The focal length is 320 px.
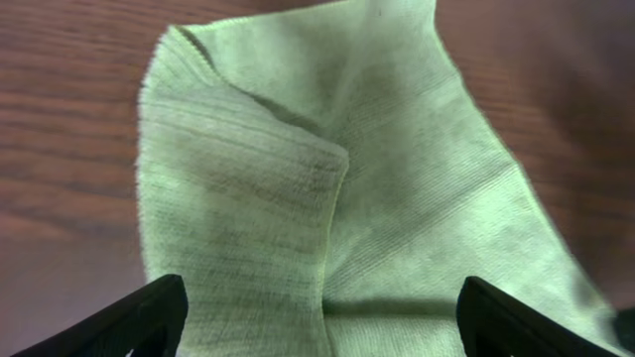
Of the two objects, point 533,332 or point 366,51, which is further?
point 366,51

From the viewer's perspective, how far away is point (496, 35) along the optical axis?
22.7cm

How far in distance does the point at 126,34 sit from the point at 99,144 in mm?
64

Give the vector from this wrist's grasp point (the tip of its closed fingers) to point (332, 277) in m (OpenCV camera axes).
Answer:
(0.008, 0.019, 0.078)

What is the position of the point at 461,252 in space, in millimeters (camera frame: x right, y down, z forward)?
(84, 43, 190)

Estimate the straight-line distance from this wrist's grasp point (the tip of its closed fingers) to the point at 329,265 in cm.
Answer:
8.0

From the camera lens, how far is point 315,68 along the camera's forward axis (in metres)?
0.194

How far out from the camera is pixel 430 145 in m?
0.200

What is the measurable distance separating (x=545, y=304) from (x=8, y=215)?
11.52 inches

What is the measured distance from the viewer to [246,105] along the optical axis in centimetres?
18.1

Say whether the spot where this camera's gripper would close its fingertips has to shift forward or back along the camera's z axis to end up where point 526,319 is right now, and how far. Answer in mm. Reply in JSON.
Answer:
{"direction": "back", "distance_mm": 28}

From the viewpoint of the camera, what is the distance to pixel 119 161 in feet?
0.537

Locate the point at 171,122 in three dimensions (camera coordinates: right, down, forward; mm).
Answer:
(-79, -30, 169)

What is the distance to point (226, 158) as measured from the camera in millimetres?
172

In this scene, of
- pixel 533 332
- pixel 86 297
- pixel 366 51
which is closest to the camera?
pixel 533 332

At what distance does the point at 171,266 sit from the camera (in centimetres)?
15.7

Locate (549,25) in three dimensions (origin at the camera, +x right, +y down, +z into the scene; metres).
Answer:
(0.171, -0.115, 0.238)

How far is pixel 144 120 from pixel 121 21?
0.061 m

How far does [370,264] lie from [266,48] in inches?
5.47

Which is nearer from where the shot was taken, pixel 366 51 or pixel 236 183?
pixel 236 183

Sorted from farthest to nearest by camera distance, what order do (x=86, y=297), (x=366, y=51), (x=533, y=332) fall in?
(x=366, y=51) → (x=86, y=297) → (x=533, y=332)

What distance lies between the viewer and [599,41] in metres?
0.245

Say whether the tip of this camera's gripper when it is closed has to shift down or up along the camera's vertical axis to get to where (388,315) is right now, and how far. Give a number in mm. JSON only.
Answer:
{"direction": "down", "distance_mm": 41}

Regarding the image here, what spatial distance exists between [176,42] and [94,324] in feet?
0.524

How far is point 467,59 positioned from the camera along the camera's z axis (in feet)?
0.714

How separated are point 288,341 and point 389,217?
85mm

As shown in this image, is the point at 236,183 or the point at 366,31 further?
the point at 366,31
